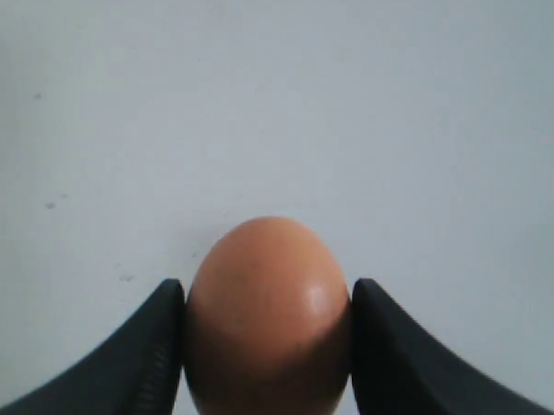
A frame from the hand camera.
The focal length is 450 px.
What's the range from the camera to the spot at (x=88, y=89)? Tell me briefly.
About 50.6 cm.
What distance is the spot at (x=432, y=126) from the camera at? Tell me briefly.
It's 44.3 cm away.
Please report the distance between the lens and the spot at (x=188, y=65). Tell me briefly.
Somewhere near 48.9 cm.
